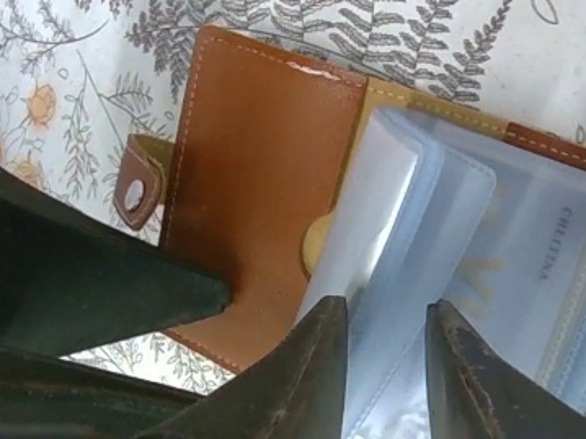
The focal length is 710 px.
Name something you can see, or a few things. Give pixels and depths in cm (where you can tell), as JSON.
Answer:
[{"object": "clear plastic sleeves", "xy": [417, 212]}, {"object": "pale credit cards", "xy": [542, 268], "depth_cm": 14.3}]

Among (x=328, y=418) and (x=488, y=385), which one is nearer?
(x=488, y=385)

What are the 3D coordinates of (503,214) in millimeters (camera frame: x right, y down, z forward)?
(44, -1, 143)

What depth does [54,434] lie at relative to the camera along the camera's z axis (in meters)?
0.036

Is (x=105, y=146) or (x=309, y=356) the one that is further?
(x=105, y=146)

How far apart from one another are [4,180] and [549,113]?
14.9cm

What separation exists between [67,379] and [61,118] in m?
0.182

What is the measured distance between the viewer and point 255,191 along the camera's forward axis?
0.217 meters

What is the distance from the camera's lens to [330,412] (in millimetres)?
116

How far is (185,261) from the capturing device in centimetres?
22.2

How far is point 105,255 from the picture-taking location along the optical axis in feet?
0.702

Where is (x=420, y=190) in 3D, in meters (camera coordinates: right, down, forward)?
(0.026, -0.006, 0.139)

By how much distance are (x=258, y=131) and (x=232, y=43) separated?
1.14 inches

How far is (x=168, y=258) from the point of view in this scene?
22.0cm

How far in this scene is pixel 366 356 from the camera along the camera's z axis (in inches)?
5.94

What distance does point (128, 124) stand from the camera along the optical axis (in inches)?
11.11

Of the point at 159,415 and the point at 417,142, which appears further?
the point at 159,415

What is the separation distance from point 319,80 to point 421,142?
7.0 centimetres
